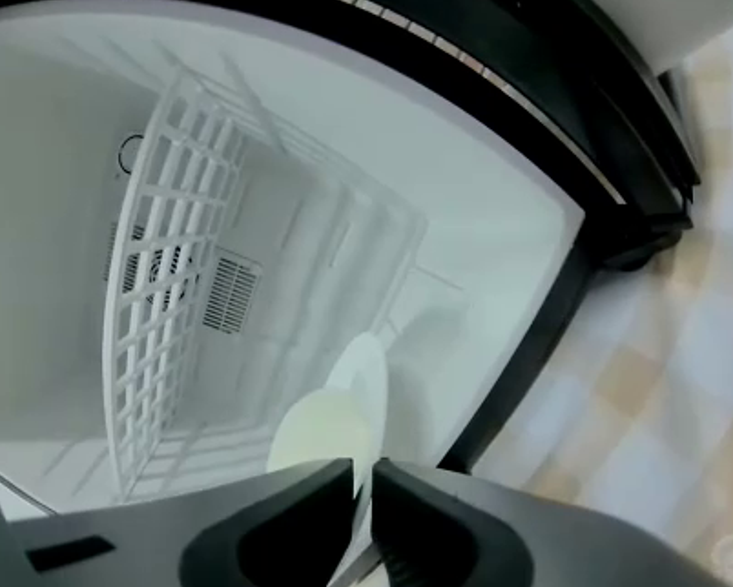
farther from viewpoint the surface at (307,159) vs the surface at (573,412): the surface at (307,159)
